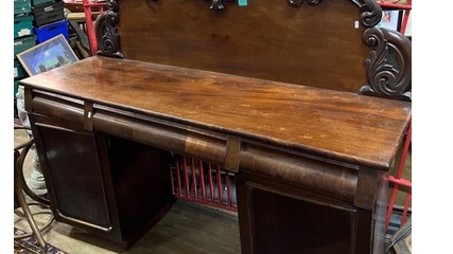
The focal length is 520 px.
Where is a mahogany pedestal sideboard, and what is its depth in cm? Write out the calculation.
Pixel: (245, 123)
Edge pixels: (96, 31), (382, 221)
Span in pixels = √((382 − 96)² + (221 − 31)²) = 343 px
True span ≈ 168.8 cm
Depth = focal length × true span ÷ span in pixels = 520 × 168.8 ÷ 343 = 255.9 cm
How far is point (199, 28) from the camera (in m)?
2.858
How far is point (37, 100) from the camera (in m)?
2.912
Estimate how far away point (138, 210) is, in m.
3.181
